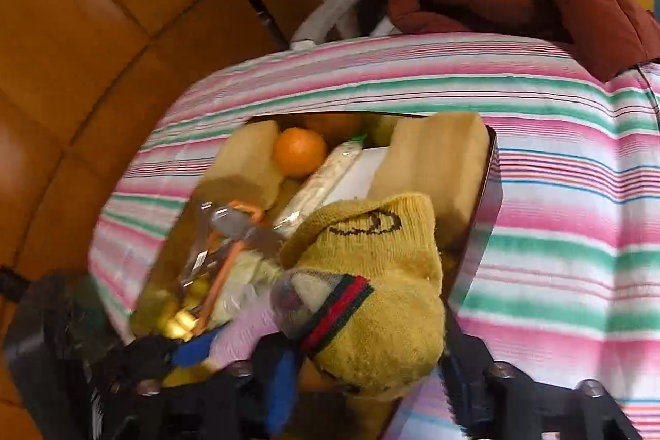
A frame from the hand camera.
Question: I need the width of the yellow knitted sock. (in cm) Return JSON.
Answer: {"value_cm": 5.2}

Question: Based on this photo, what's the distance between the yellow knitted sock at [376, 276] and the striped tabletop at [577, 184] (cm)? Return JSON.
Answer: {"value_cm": 19.8}

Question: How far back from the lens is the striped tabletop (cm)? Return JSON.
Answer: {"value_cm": 20.4}

